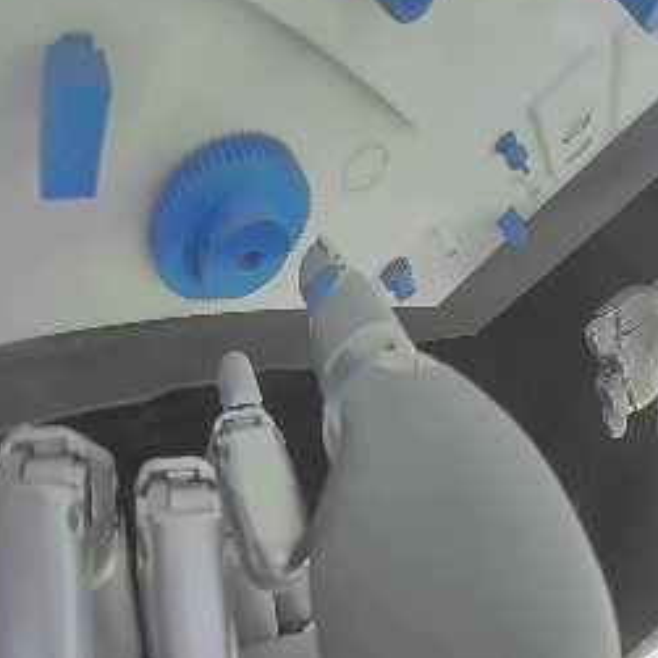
Prompt: Work out how far the spot at pixel (124, 77) is from the camera's viewpoint.
Response: approximately 75 millimetres

Prompt: Work out how far the spot at pixel (386, 103) is from the camera's viewpoint.
Response: approximately 131 millimetres

Prompt: Work out how far the spot at pixel (491, 205) is from the camera's viewpoint.
Response: approximately 258 millimetres

Prompt: Work out how far the spot at pixel (171, 176) is from the camera's viewpoint.
Response: approximately 105 millimetres

Prompt: Work out how far the spot at pixel (546, 95) is from the camera's viewpoint.
Response: approximately 165 millimetres

Prompt: Work out how far the spot at pixel (213, 40) is from the camera's viewpoint.
Response: approximately 81 millimetres

